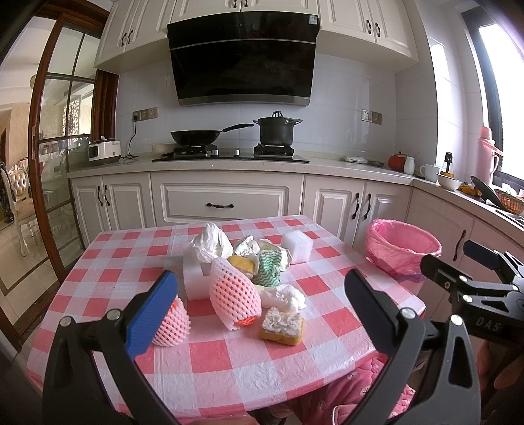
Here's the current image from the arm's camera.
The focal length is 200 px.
If you're looking at the wok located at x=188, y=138 in the image and want to look at the sponge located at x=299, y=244 next, which way do you shift your gaze, left or right?
1) right 2) left
1
Approaching the sponge to sweep it over to the wok: come at it from the left or right, in camera terms?
1) right 2) left
1
Moving straight from the camera at a steady speed, which of the sponge or the wok would be reached later?
1) the wok 2) the sponge
1
